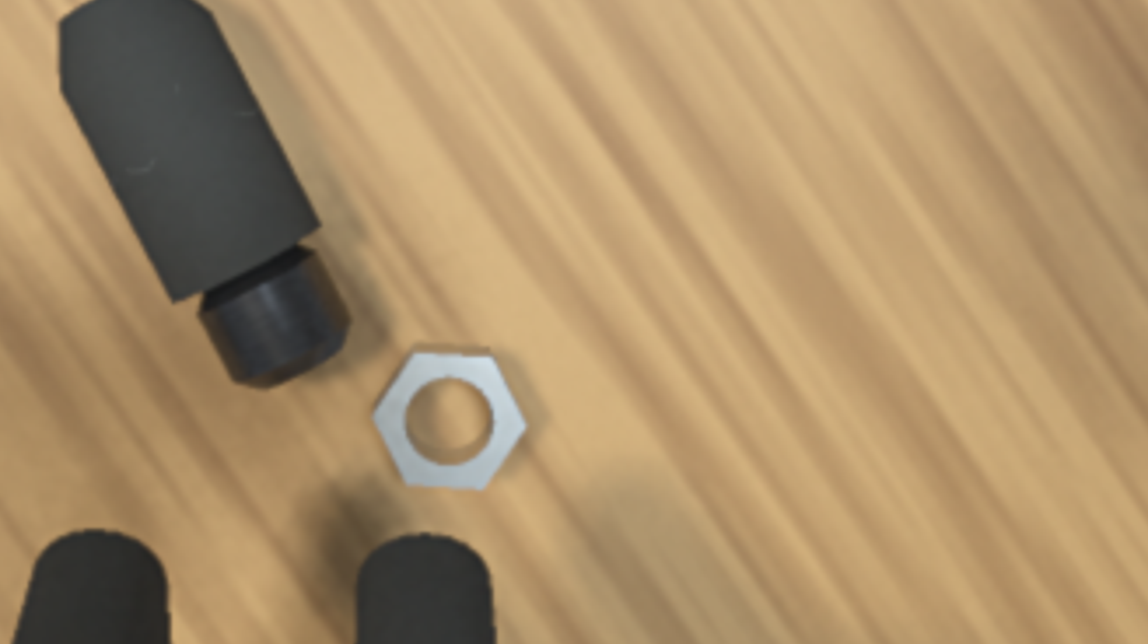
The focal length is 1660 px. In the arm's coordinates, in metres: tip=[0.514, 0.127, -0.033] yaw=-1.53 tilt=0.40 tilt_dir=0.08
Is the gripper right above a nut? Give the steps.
Nut: at (470, 456)
Going straight down, the gripper lands at: (298, 469)
Gap right in the image ~ 0.021 m
Gap up in the image ~ 0.003 m
Image right, in the arm's axes = (cos(yaw), sin(yaw)) = (cos(-1.53), sin(-1.53)) = (0.041, -0.999)
Image up, in the arm's axes = (-sin(yaw), cos(yaw)) = (0.999, 0.041)
Move = gap right * image right + gap up * image up = 0.021 * (0.041, -0.999) + 0.003 * (0.999, 0.041) = (0.004, -0.021) m
Goal = tip + move = (0.514, 0.127) + (0.004, -0.021) = (0.518, 0.106) m
Length of the move = sqrt(0.004**2 + (-0.021)**2) = 0.021 m
Lined up (within 0.02 m)? 0.021 >= 0.02, so no
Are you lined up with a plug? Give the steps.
Plug: at (201, 176)
Going straight down, the gripper lands at: (298, 469)
Gap right in the image ~ -0.010 m
Gap up in the image ~ 0.038 m
Image right, in the arm's axes = (cos(yaw), sin(yaw)) = (cos(-1.53), sin(-1.53)) = (0.041, -0.999)
Image up, in the arm's axes = (-sin(yaw), cos(yaw)) = (0.999, 0.041)
Move = gap right * image right + gap up * image up = -0.010 * (0.041, -0.999) + 0.038 * (0.999, 0.041) = (0.038, 0.012) m
Goal = tip + move = (0.514, 0.127) + (0.038, 0.012) = (0.552, 0.139) m
Length of the move = sqrt(0.038**2 + 0.012**2) = 0.040 m
Lined up (within 0.02 m)? 0.040 >= 0.02, so no
